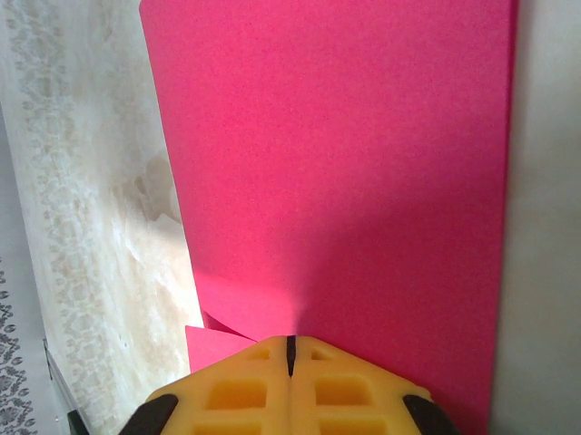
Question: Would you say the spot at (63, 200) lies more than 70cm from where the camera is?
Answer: no

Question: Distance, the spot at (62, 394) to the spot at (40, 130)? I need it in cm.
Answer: They're about 41.7cm apart.

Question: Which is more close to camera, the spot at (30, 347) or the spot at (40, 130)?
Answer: The spot at (40, 130), I think.

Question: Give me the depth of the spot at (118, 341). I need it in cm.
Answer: Looks like 23.9cm.

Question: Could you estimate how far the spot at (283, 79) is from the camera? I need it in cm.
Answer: Estimated at 7.9cm.

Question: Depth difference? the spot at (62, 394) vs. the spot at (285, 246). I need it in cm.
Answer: Around 43.8cm deeper.

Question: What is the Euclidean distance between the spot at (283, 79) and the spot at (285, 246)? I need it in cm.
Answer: Best guess: 4.0cm.

